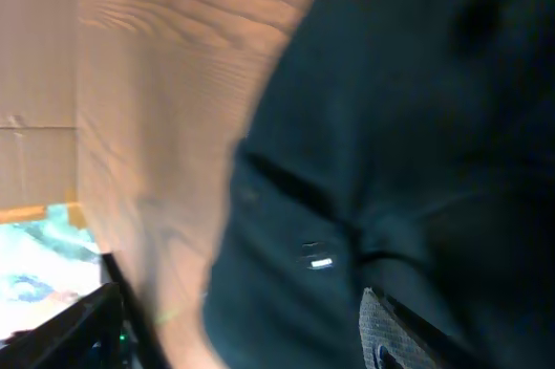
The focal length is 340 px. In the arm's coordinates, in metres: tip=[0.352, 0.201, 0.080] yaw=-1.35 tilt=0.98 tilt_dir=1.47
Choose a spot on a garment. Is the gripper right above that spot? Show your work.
Garment: pixel (405, 182)
Where the gripper would land: (371, 264)
Gap right in the image: about 0.010 m
Gap up in the image: about 0.033 m
Image right, in the arm's axes = (cos(yaw), sin(yaw)) = (cos(-1.35), sin(-1.35)) = (0.219, -0.976)
Image up, in the arm's axes = (-sin(yaw), cos(yaw)) = (0.976, 0.219)
Move = gap right * image right + gap up * image up = 0.010 * (0.219, -0.976) + 0.033 * (0.976, 0.219) = (0.034, -0.003) m
Target = tip + move = (0.352, 0.201) + (0.034, -0.003) = (0.386, 0.198) m
Distance to move = sqrt(0.034^2 + (-0.003)^2) = 0.034 m
Lined up (within 0.02 m)? 0.034 >= 0.02, so no
